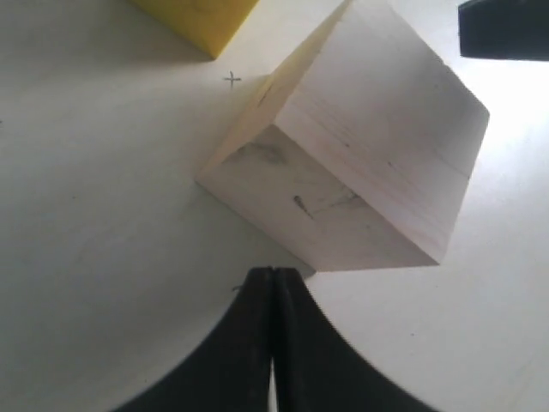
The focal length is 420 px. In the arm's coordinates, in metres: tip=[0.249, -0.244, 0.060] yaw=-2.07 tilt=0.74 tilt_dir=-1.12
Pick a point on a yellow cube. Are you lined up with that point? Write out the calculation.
Yellow cube: pixel (208, 21)
Spot straight below the gripper: (193, 293)
Error right in the image ≈ -0.005 m, ignoring height (the point only appears right of the landing spot because of the viewpoint)
Error up in the image ≈ 0.119 m
Image right, in the arm's axes = (cos(yaw), sin(yaw)) = (cos(-2.07), sin(-2.07)) = (-0.479, -0.878)
Image up, in the arm's axes = (-sin(yaw), cos(yaw)) = (0.878, -0.479)
Move = error right * image right + error up * image up = -0.005 * (-0.479, -0.878) + 0.119 * (0.878, -0.479) = (0.107, -0.053) m
New position = tip + move = (0.249, -0.244) + (0.107, -0.053) = (0.356, -0.297) m
Distance to move = sqrt(0.107^2 + (-0.053)^2) = 0.119 m
Lined up (within 0.02 m)? 0.119 >= 0.02, so no
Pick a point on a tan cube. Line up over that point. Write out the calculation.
Tan cube: pixel (347, 159)
Spot straight below the gripper: (193, 293)
Error right in the image ≈ 0.022 m
Error up in the image ≈ 0.043 m
Image right, in the arm's axes = (cos(yaw), sin(yaw)) = (cos(-2.07), sin(-2.07)) = (-0.479, -0.878)
Image up, in the arm's axes = (-sin(yaw), cos(yaw)) = (0.878, -0.479)
Move = error right * image right + error up * image up = 0.022 * (-0.479, -0.878) + 0.043 * (0.878, -0.479) = (0.027, -0.040) m
New position = tip + move = (0.249, -0.244) + (0.027, -0.040) = (0.276, -0.284) m
Distance to move = sqrt(0.027^2 + (-0.040)^2) = 0.048 m
Lined up to begin with (within 0.02 m)? 0.048 >= 0.02, so no
